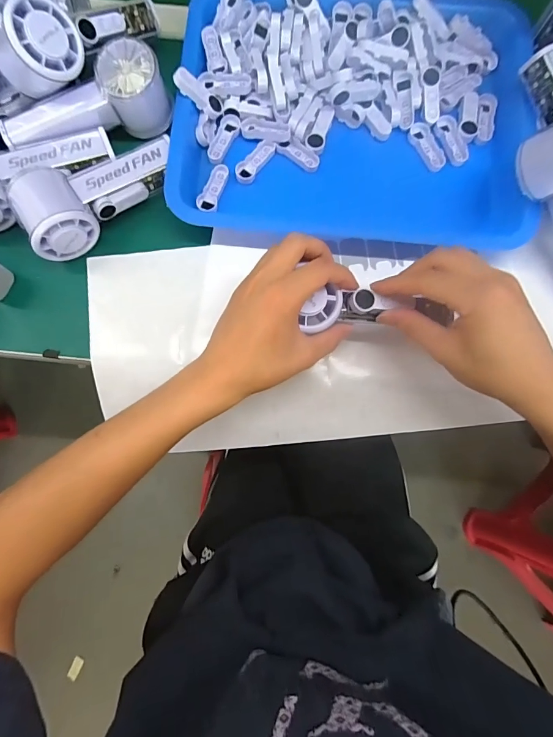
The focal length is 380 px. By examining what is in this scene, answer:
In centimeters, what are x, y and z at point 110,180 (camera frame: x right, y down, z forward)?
(-14.7, -16.6, 32.7)

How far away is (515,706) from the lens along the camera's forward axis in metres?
0.28

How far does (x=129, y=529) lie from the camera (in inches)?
39.81

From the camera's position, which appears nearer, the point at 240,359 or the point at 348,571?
the point at 240,359

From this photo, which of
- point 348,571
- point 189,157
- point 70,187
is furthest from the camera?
point 348,571

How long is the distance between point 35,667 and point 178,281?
1103 millimetres

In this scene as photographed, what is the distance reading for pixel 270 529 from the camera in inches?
17.25

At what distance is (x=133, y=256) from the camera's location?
1.156 feet

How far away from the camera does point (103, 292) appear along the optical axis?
346mm

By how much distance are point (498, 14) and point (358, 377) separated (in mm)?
376

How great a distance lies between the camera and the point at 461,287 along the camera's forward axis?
25.2cm

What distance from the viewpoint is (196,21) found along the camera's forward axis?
0.36 meters

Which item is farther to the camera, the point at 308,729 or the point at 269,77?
the point at 269,77

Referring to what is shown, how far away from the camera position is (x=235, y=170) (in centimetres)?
36.3

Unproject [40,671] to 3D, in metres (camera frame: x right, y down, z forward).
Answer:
(-0.577, 0.737, 0.915)

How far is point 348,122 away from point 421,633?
48.6 cm

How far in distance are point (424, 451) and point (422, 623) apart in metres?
0.79

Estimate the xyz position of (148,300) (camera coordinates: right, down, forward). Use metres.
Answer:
(-0.119, -0.063, 0.346)

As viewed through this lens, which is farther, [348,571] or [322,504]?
[322,504]

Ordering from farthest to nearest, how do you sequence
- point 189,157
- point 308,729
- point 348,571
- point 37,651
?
point 37,651 → point 348,571 → point 189,157 → point 308,729

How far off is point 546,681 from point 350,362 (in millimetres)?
1151

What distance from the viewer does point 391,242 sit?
37.0 centimetres

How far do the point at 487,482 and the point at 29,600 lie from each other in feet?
3.94
